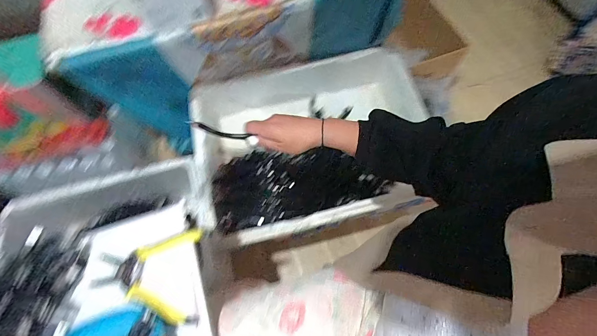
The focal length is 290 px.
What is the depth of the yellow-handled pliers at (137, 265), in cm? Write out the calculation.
Opposite edges: (91, 285), (202, 231)
Actual span across the view ≈ 16.8 cm
Span in pixels = √((202 - 91)² + (285 - 231)²) = 123 px
Distance from the camera = focal length · actual span / span in pixels = 290 · 16.8 / 123 = 39.6 cm
